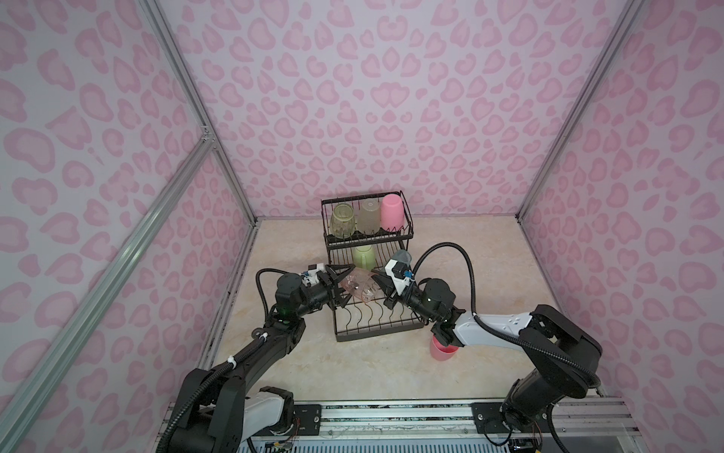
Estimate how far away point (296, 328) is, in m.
0.646
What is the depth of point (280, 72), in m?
0.835
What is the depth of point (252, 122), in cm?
93.7
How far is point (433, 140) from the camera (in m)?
1.000
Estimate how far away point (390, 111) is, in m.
0.929
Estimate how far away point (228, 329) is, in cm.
92.5
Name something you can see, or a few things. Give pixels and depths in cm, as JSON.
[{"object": "pale green textured cup", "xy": [368, 216], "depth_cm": 87.2}, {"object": "bright green plastic cup", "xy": [343, 224], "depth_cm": 84.7}, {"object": "pink plastic cup", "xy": [392, 214], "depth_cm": 87.8}]
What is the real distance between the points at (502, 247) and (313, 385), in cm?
85.4
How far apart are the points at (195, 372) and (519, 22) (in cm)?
107.9
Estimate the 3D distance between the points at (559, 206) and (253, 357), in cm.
109.8
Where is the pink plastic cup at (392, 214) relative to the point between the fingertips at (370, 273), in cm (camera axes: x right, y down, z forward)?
6.8, -17.2, 10.4
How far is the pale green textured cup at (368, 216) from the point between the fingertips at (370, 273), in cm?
19.2
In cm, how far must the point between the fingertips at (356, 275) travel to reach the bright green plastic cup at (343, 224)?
16.1
